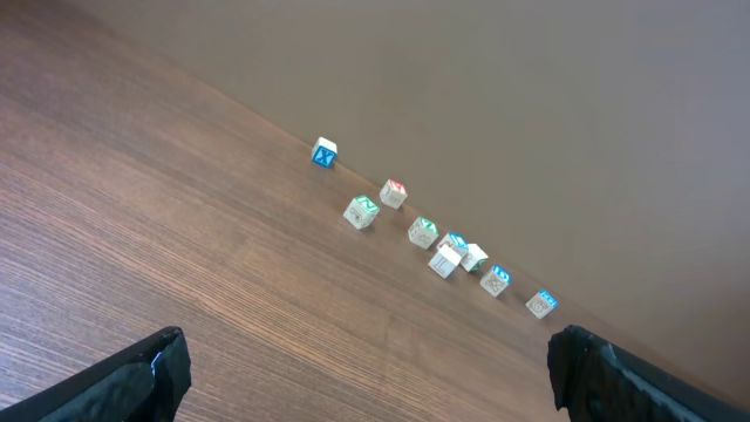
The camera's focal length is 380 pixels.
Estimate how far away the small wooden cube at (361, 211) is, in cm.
49.8
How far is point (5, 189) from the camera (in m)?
0.262
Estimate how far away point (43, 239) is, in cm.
25.0
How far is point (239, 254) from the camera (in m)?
0.338
